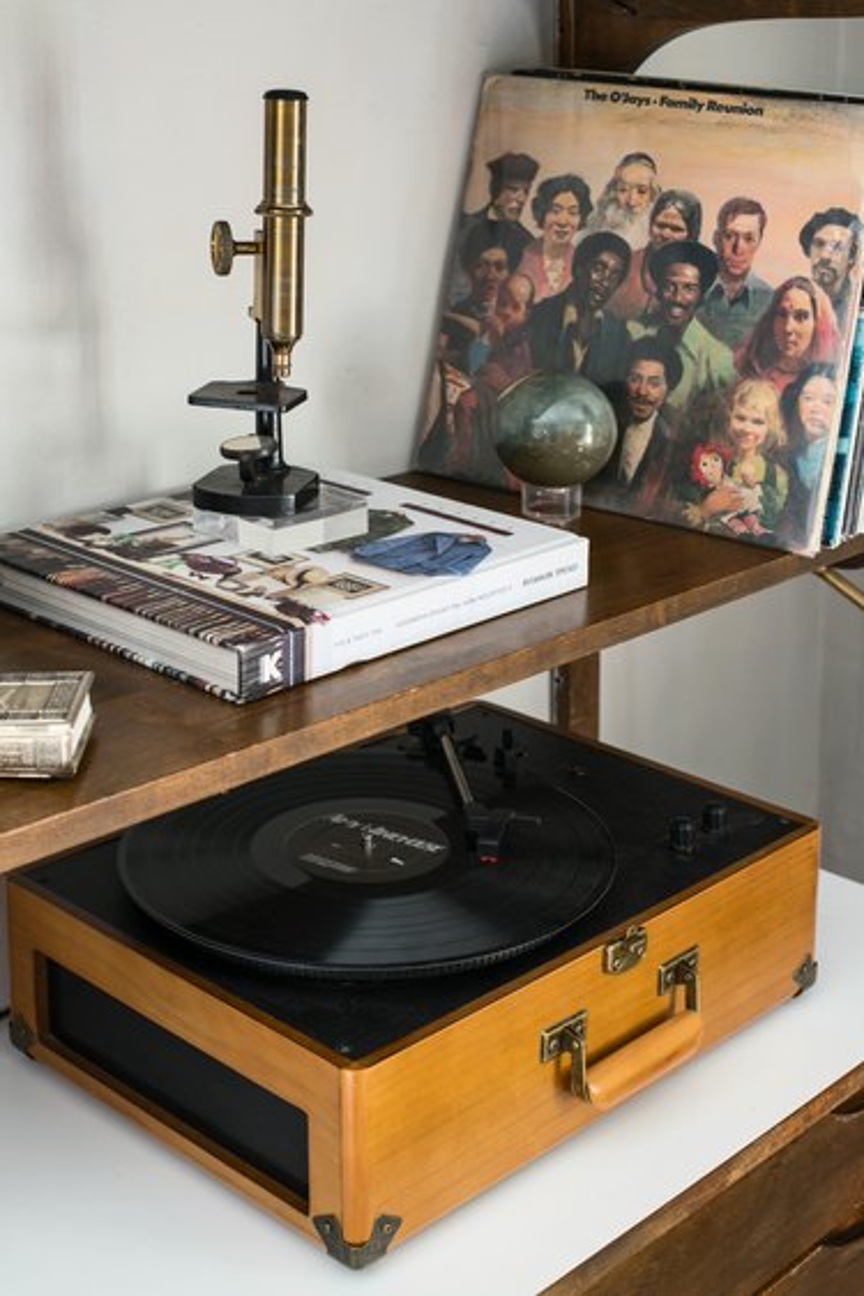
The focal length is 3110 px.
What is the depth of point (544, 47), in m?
2.181
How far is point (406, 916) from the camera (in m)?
1.883
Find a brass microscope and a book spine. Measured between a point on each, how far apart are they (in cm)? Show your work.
Brass microscope: at (277, 340), depth ~ 187.5 cm
Book spine: at (445, 607), depth ~ 183.4 cm
Gap in the image plane ~ 19.1 cm
Depth gap = 187.5 - 183.4 = 4.1 cm
Total distance = sqrt(gap in the image plane**2 + depth gap**2) = sqrt(19.1**2 + 4.1**2) = 19.5 cm
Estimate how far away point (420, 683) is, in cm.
177.4
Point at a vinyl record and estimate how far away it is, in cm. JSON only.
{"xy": [365, 870], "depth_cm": 192.4}
